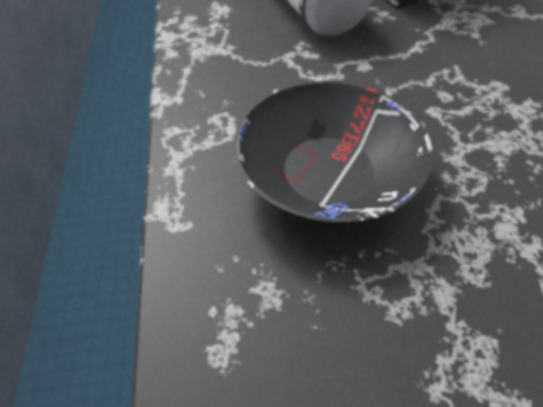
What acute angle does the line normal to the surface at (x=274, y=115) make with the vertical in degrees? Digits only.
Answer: 41
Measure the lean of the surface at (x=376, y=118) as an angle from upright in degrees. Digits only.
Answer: 50
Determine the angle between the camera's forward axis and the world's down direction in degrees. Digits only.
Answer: 39
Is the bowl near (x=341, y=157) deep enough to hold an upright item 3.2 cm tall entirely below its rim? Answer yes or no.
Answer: no
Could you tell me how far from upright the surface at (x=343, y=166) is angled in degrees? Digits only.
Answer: 90
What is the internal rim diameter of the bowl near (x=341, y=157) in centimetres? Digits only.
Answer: 9.7
